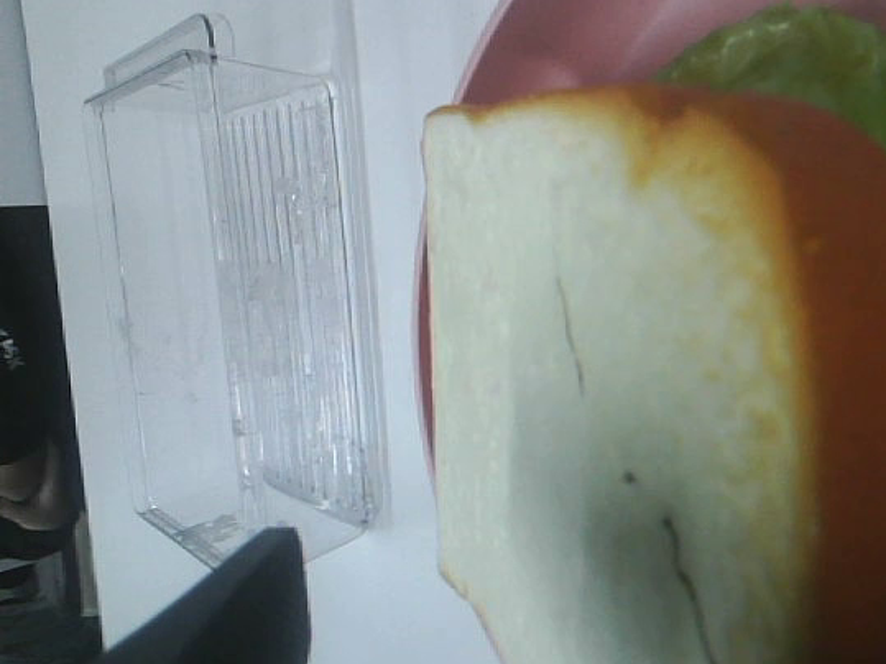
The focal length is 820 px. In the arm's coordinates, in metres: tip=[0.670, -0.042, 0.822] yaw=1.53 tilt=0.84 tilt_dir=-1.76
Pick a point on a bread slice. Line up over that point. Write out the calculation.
Bread slice: pixel (699, 383)
Going straight down, the gripper lands at: (814, 442)
Offset right in the image ≈ 0.035 m (as if seen from straight overhead; perspective puts the point's pixel left of the landing spot)
Offset up in the image ≈ 0.038 m
Image right, in the arm's axes = (cos(yaw), sin(yaw)) = (cos(1.53), sin(1.53)) = (0.041, 0.999)
Image up, in the arm's axes = (-sin(yaw), cos(yaw)) = (-0.999, 0.041)
Move = offset right * image right + offset up * image up = 0.035 * (0.041, 0.999) + 0.038 * (-0.999, 0.041) = (-0.037, 0.037) m
New position = tip + move = (0.670, -0.042) + (-0.037, 0.037) = (0.633, -0.005) m
Length of the move = sqrt((-0.037)^2 + 0.037^2) = 0.052 m
Already lined up (within 0.02 m)? 0.052 >= 0.02, so no
